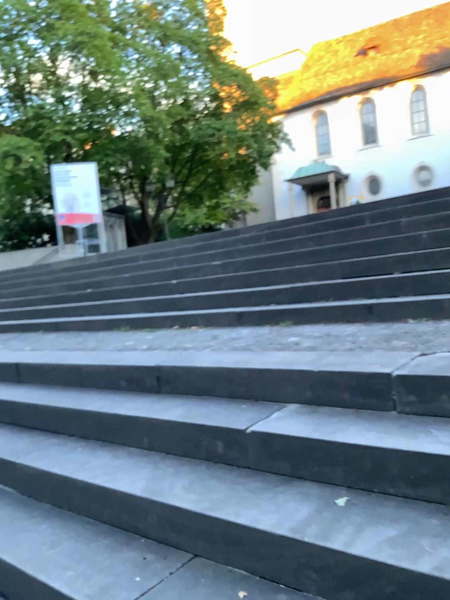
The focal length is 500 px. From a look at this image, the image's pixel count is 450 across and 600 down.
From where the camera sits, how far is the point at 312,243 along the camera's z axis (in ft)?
16.2

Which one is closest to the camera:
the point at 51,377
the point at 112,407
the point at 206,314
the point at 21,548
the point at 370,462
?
the point at 370,462

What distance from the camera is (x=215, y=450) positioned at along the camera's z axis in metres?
1.90

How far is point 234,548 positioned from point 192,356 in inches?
49.8

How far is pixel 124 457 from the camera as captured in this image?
208cm

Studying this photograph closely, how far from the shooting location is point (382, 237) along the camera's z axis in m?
4.46

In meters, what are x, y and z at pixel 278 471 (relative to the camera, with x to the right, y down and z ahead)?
(0.19, 0.60, 1.71)

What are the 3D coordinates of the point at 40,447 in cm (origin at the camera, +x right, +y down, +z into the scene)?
(-87, 73, 237)

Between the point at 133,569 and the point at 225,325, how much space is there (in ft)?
8.90

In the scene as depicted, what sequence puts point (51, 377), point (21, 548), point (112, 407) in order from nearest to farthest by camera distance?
point (21, 548), point (112, 407), point (51, 377)

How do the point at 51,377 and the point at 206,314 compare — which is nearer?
the point at 51,377

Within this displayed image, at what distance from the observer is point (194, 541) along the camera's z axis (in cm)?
154

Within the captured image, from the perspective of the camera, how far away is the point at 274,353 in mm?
2441

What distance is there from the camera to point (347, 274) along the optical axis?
13.7ft

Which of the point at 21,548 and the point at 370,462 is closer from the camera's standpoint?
the point at 370,462

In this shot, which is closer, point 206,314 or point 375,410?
point 375,410

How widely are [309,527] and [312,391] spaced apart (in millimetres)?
692

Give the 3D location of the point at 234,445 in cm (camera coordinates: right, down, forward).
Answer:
(4, 56, 184)

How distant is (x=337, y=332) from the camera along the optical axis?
9.36 feet

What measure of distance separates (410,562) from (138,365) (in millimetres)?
1757

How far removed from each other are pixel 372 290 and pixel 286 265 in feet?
4.12

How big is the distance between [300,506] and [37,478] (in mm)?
1208

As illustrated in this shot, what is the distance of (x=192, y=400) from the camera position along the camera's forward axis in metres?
2.29
